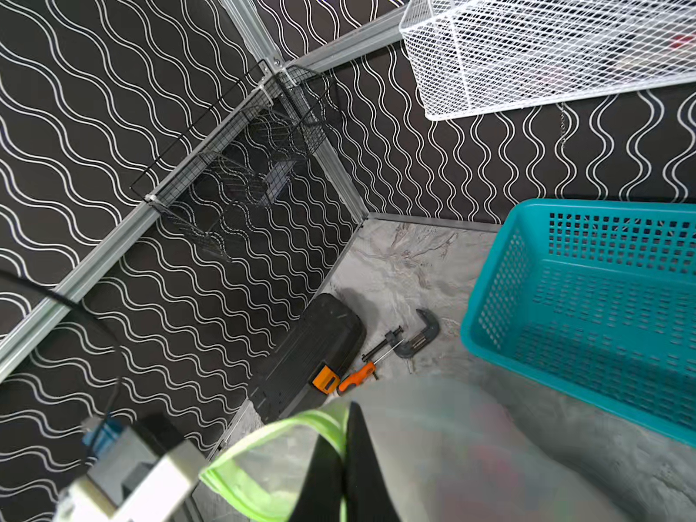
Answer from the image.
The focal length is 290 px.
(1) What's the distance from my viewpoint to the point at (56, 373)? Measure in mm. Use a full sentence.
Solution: The point at (56, 373) has a depth from the camera of 466 millimetres.
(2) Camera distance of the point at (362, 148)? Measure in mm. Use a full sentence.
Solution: Seen from the camera, the point at (362, 148) lies at a depth of 710 millimetres.
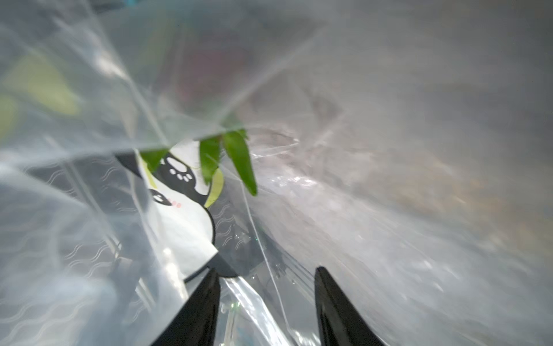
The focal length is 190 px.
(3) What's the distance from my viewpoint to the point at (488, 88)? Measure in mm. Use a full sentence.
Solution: The point at (488, 88) has a depth from the camera of 87 millimetres.
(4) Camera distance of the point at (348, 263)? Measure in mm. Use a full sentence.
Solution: Seen from the camera, the point at (348, 263) lies at a depth of 239 millimetres.
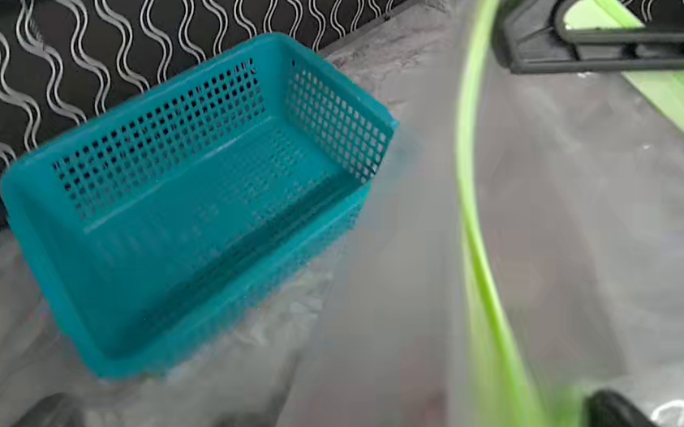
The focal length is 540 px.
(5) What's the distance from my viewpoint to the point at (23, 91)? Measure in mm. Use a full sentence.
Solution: The point at (23, 91) has a depth from the camera of 575 millimetres.
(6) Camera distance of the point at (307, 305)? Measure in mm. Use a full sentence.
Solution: Seen from the camera, the point at (307, 305) lies at a depth of 579 millimetres.
